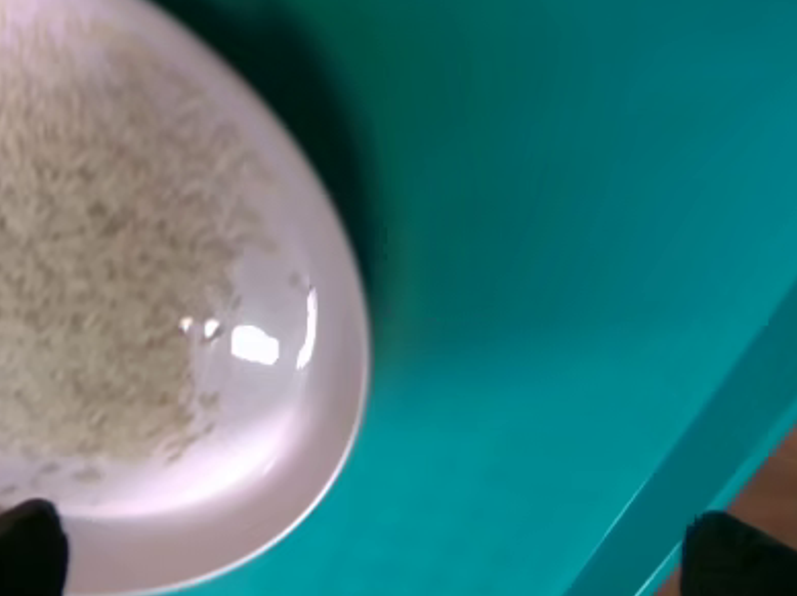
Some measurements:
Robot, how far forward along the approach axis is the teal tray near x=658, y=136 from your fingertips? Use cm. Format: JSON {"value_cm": 8.7}
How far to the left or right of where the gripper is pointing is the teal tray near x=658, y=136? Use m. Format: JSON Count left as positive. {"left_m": -0.067}
